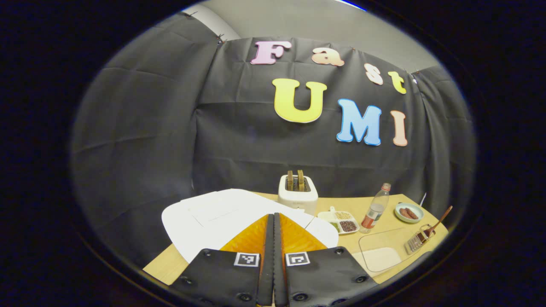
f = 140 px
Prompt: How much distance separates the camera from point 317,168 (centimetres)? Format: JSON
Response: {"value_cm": 78}

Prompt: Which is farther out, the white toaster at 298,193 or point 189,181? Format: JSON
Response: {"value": "point 189,181"}

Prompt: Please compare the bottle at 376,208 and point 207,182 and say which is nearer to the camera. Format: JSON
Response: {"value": "bottle at 376,208"}

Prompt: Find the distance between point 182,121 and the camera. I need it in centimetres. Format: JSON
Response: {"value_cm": 70}

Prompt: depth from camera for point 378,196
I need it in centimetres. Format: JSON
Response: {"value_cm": 33}

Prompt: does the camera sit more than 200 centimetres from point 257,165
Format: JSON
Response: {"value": false}

